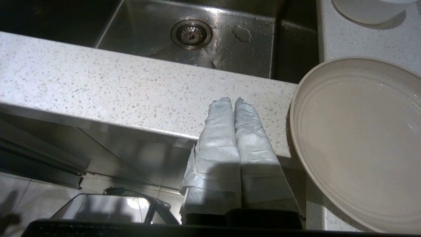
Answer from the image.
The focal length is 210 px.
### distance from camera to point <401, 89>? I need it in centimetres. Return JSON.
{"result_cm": 26.3}

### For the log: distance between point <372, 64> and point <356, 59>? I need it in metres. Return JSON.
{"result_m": 0.022}

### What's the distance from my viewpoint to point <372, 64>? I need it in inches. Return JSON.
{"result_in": 10.5}

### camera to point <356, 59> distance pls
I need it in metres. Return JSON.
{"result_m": 0.266}

